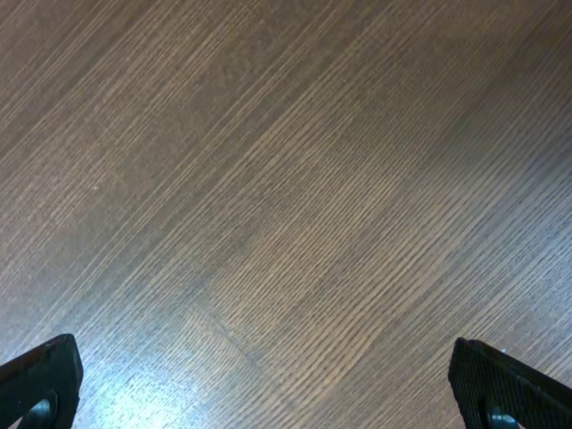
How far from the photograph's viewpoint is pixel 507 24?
0.248m

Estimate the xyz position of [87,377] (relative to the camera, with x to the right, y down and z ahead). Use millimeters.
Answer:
(-134, 109, 255)

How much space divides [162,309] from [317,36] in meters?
0.209

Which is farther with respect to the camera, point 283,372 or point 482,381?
point 283,372

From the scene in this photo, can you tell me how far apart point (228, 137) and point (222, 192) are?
37mm

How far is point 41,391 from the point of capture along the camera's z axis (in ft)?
0.249

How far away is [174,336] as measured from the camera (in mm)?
252

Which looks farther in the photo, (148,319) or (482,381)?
(148,319)

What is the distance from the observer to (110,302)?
0.257m

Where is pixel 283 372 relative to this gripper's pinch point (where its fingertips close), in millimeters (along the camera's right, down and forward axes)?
(1, 66, 151)

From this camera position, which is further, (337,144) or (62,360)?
(337,144)

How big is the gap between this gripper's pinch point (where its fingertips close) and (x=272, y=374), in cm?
16.6

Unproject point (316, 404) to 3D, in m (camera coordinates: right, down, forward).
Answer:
(0.019, 0.119, 0.243)

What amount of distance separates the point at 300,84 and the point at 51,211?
0.193 meters

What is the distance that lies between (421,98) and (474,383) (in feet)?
0.664

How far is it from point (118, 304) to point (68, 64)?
173 mm

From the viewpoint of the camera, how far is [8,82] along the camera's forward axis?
0.272 meters

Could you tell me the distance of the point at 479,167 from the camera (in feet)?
0.801

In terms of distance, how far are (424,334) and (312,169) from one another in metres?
0.124

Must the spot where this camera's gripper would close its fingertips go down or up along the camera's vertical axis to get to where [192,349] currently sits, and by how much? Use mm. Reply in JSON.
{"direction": "down", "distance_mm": 54}

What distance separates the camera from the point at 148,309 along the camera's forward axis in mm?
255

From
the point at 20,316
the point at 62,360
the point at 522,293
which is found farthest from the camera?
the point at 20,316

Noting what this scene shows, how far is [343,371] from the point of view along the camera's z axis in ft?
0.797

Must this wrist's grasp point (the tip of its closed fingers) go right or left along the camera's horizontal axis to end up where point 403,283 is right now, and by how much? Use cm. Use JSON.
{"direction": "right", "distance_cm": 7.6}

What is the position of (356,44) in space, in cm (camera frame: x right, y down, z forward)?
(4.7, -11.2, 25.4)

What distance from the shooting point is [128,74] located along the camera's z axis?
0.265 meters

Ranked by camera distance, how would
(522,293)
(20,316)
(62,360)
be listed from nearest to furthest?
(62,360), (522,293), (20,316)
